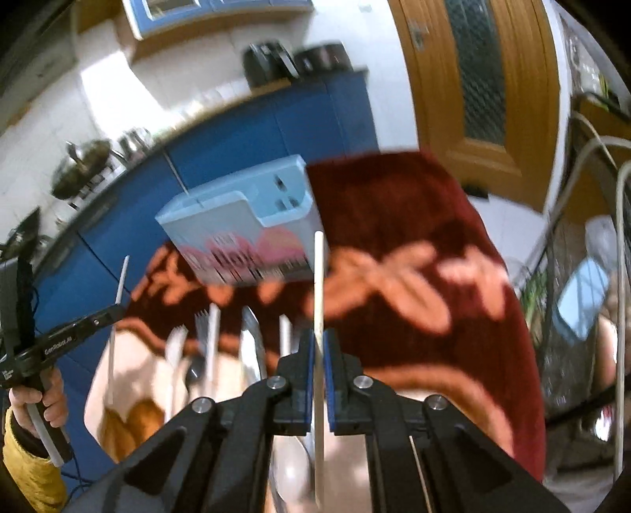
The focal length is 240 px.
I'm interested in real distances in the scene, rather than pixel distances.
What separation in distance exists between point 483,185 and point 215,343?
154.2 cm

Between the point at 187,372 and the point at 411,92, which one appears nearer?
the point at 187,372

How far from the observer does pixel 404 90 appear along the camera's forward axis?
3.403 feet

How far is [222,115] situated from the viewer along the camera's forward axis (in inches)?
26.72

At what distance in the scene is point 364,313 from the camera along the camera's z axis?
0.718 feet

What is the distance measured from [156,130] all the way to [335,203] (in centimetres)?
114.9

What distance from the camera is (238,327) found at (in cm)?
24.8

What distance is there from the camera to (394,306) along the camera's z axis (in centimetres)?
21.3

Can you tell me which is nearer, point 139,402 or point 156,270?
point 139,402

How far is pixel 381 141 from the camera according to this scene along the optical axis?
4.674 ft

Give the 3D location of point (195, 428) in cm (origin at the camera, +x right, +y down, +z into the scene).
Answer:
(-3.3, 4.2, 5.0)

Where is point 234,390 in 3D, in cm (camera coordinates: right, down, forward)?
(-7.6, 10.9, 19.8)

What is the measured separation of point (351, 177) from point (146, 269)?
718 mm

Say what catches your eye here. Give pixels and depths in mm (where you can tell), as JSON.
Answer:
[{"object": "tan wooden chopstick", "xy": [318, 284], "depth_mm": 130}, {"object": "mirror", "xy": [580, 300]}, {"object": "box", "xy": [245, 225], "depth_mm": 234}]

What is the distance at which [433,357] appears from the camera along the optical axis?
0.171 m

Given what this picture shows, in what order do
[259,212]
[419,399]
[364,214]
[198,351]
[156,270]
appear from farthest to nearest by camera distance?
[156,270] > [364,214] > [259,212] > [198,351] > [419,399]

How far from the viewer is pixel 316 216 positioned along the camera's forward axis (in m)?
0.267

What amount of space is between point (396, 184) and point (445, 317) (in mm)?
237
